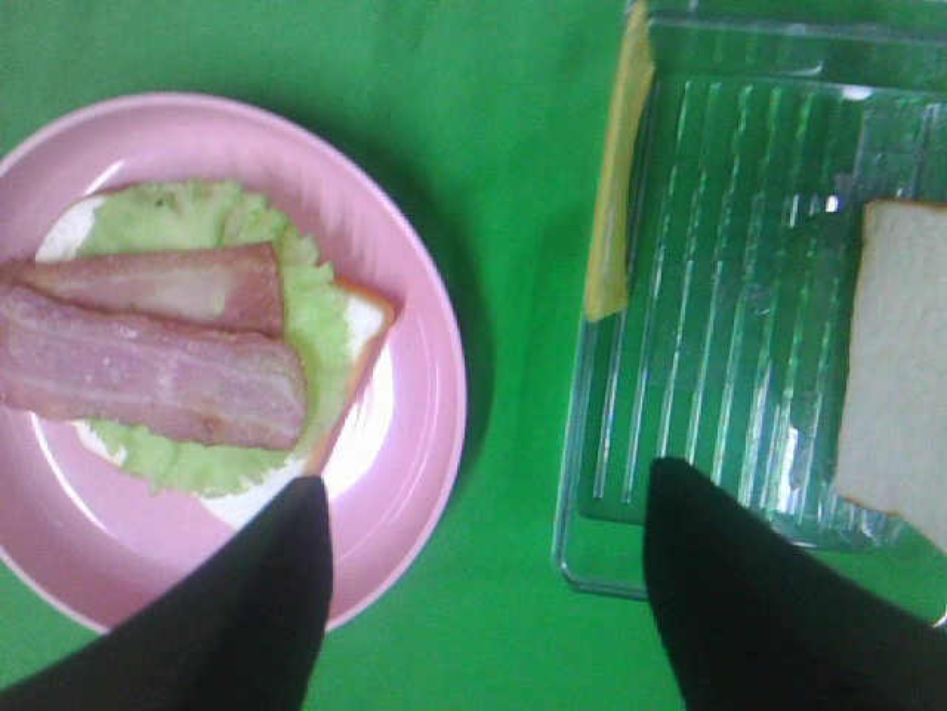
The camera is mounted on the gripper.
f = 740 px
how much distance between gripper fingers and the plate seen at <96, 544>
Give it in meters.

Roughly 0.253 m

how far ahead of the gripper tips is the bacon strip seen at <209, 385> along its axis
Give it in meters.

Roughly 0.160 m

Whether the bacon strip seen at <209, 385> is to the gripper's right. (Y/N)

N

